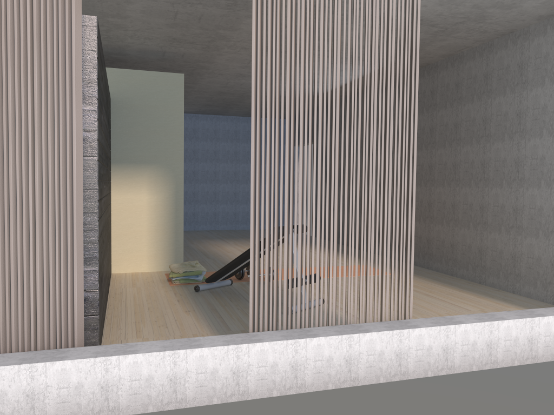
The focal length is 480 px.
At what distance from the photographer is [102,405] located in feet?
7.82

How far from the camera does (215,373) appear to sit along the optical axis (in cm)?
255

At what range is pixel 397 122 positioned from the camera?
7216 mm

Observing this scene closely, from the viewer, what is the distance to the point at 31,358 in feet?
7.68

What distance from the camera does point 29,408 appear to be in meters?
2.28

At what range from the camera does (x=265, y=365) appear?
263 cm

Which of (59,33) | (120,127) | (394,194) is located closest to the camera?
(59,33)

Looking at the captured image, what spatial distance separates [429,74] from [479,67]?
966 mm

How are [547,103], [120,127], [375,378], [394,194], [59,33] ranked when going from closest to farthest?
1. [59,33]
2. [375,378]
3. [394,194]
4. [547,103]
5. [120,127]

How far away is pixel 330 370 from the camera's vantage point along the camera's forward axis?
2.75 m

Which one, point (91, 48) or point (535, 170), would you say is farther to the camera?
point (535, 170)

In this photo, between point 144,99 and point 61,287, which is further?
point 144,99

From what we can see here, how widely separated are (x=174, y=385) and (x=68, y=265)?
2.72 ft

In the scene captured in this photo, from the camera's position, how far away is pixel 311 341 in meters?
2.71

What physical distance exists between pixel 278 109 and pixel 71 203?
1.26m

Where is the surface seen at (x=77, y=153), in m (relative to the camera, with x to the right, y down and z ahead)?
(-1.04, -0.28, 2.49)

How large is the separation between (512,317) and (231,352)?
1.91m

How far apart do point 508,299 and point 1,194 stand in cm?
454

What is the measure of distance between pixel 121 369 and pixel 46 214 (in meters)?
0.88

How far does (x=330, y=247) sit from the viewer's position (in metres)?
2.95

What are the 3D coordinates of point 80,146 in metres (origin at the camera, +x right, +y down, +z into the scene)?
(-1.03, -0.32, 2.51)

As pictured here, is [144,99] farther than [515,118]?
Yes

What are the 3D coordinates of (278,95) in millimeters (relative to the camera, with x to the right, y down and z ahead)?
(8, -652, 2800)
